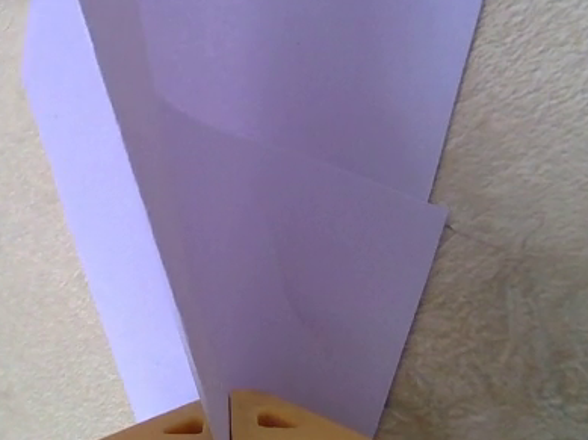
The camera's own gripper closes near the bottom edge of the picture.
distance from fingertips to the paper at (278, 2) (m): 0.065
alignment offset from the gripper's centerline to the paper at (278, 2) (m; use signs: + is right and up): 0.007, 0.060
